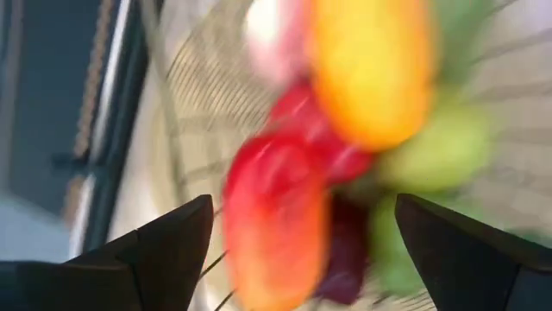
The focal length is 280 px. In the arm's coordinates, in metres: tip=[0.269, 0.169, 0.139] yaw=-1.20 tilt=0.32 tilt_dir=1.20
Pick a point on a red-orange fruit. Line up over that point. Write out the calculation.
Red-orange fruit: pixel (268, 215)
Where the gripper would land: (313, 189)
Error right in the picture ≈ -0.022 m
Error up in the picture ≈ -0.013 m
Picture right, in the arm's axes = (cos(yaw), sin(yaw)) = (cos(-1.20), sin(-1.20)) = (0.362, -0.932)
Picture up, in the arm's axes = (-sin(yaw), cos(yaw)) = (0.932, 0.362)
Move = error right * picture right + error up * picture up = -0.022 * (0.362, -0.932) + (-0.013) * (0.932, 0.362) = (-0.020, 0.016) m
New position = tip + move = (0.269, 0.169) + (-0.020, 0.016) = (0.249, 0.185) m
Distance to move = sqrt((-0.020)^2 + 0.016^2) = 0.026 m
Lined up before the move (within 0.02 m)? 0.026 >= 0.02, so no
